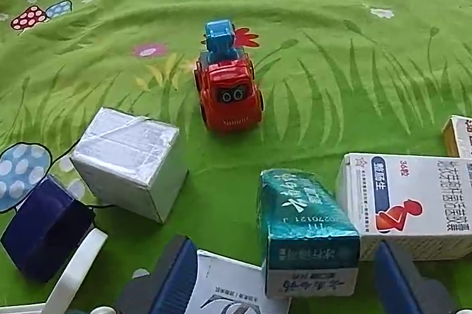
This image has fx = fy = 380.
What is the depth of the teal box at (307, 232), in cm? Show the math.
True span ≈ 3.1 cm
Endpoints: (261, 234), (357, 231)
Apparent span = √((357 - 261)² + (234 - 231)²) = 96 px
Depth = focal length · true span / apparent span = 380 · 3.1 / 96 = 12.3 cm
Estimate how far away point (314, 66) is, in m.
0.25
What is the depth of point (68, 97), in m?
0.22
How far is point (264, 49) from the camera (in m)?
0.26
